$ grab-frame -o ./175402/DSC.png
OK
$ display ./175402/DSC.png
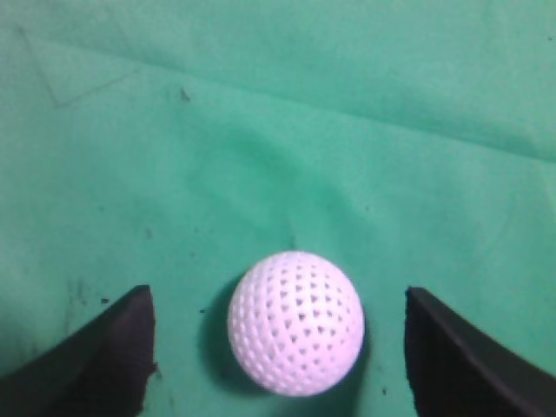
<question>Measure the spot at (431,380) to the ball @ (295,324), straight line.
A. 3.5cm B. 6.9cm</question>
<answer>A. 3.5cm</answer>
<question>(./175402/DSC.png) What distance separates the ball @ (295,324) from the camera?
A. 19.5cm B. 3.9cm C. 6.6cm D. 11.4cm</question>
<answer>D. 11.4cm</answer>
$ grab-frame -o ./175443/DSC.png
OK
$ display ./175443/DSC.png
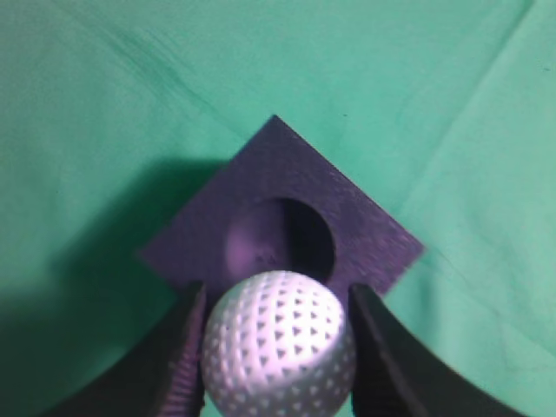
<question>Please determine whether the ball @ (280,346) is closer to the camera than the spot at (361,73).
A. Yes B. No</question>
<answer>A. Yes</answer>
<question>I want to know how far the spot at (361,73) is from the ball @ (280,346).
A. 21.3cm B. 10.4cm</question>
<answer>A. 21.3cm</answer>
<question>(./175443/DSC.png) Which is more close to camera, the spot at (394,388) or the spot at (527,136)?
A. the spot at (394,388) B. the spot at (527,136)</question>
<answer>A. the spot at (394,388)</answer>
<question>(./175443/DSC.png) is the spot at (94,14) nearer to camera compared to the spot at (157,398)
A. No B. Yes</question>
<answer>A. No</answer>
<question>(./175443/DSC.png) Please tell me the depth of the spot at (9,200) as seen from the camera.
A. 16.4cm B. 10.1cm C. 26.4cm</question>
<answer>C. 26.4cm</answer>
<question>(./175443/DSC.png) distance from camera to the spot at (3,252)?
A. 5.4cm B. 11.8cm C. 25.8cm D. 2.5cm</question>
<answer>C. 25.8cm</answer>
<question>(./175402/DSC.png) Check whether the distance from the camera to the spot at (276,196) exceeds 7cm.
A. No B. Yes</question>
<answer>B. Yes</answer>
